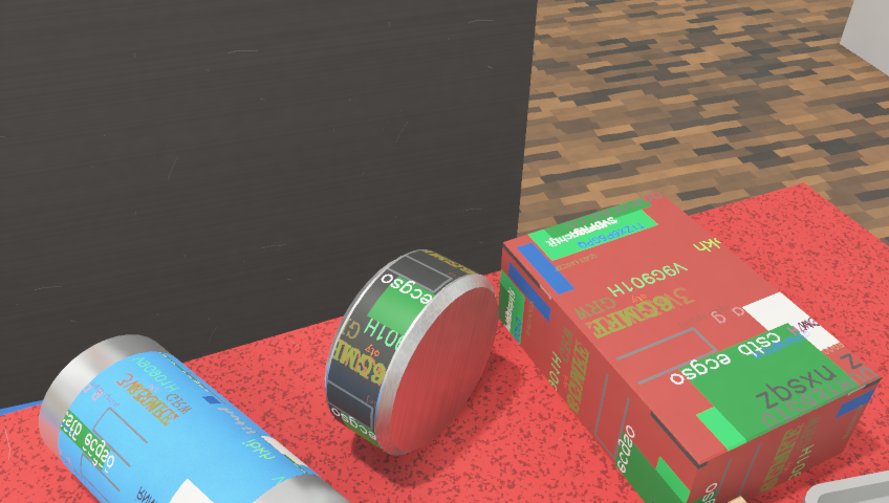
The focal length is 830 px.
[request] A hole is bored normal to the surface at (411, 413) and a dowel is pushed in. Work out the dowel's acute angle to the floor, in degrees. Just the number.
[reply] 0
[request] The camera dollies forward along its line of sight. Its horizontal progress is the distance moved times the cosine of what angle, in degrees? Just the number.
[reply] 40
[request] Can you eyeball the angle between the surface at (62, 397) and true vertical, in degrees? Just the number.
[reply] 50
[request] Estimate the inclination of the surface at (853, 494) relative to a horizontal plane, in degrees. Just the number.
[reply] 90
